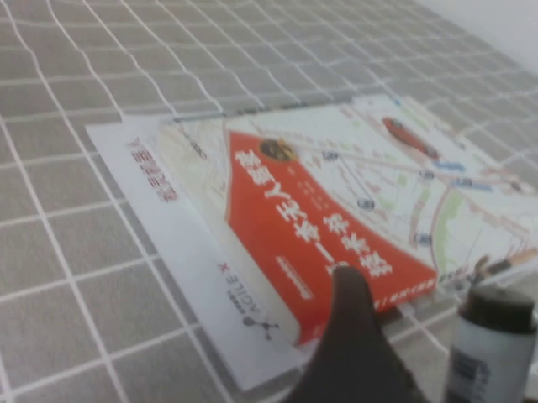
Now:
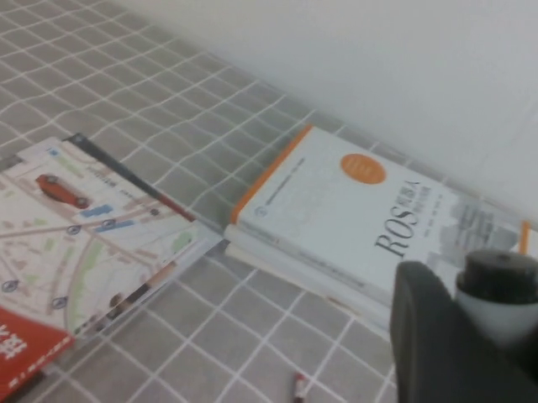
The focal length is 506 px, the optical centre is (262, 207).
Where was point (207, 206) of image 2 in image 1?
out of view
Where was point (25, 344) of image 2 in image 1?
[390, 268]
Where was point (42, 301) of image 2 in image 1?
[403, 231]
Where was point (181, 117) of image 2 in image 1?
[513, 115]
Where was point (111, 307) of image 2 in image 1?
[474, 269]
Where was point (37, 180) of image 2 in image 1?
[383, 121]
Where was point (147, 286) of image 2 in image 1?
[508, 263]
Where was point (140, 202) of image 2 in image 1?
[497, 172]
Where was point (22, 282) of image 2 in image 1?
[378, 205]
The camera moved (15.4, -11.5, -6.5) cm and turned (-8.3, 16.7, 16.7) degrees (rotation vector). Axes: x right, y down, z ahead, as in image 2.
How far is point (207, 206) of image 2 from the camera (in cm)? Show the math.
Same point in image 1: out of view, so can't triangulate
Estimated depth ≈ 52.2 cm
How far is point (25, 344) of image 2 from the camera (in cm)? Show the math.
Same point in image 1: (390, 268)
Lens distortion: small
With the camera's turn undone = (390, 268) rotated by (8.3, -16.7, -16.7) degrees = (243, 177)
Shift in x = 243 − 25 = 218 px
Pixels from centre = 243 − 262 = -19 px
Depth = (focal length × move right − pixels from centre × move ahead) / shift = (506 × 15.4 − (-19) × (-6.5)) / 218 = (7792.4 − 123.5) / 218 = 7668.9 / 218 = 35.2 cm
